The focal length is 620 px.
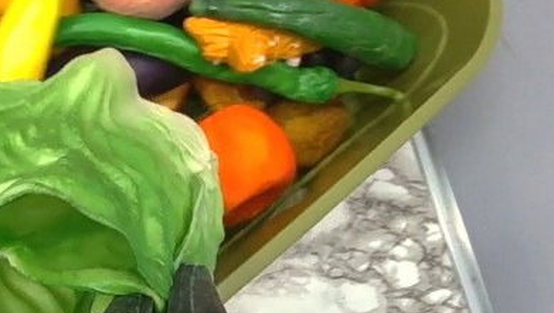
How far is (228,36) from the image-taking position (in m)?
0.357

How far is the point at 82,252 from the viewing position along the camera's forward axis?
13.7cm

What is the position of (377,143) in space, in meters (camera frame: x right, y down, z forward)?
(0.051, -0.006, 0.329)

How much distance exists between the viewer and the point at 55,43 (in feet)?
1.063

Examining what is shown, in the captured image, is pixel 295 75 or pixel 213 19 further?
pixel 295 75

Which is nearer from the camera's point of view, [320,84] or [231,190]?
[231,190]

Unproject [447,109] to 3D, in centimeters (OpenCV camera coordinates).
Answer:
(14.4, -3.9, 55.9)

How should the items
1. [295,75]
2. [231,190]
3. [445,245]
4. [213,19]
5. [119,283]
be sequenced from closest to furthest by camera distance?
[119,283] < [231,190] < [213,19] < [295,75] < [445,245]

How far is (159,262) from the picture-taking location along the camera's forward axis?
132mm

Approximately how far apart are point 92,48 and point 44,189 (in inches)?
9.46

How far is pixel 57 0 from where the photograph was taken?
32.0cm

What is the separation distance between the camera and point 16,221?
0.140 metres

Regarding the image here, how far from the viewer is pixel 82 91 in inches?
6.21

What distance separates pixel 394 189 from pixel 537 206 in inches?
4.12

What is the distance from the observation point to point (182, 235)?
14.4cm

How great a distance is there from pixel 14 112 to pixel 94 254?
1.62 inches

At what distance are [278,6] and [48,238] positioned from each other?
9.57 inches

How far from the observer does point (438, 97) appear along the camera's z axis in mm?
342

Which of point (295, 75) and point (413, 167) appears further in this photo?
point (413, 167)

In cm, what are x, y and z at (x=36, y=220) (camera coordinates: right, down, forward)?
(-5.8, 1.5, 14.0)

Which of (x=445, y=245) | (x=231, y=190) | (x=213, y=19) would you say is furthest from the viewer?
(x=445, y=245)

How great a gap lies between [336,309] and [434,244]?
10.3 cm
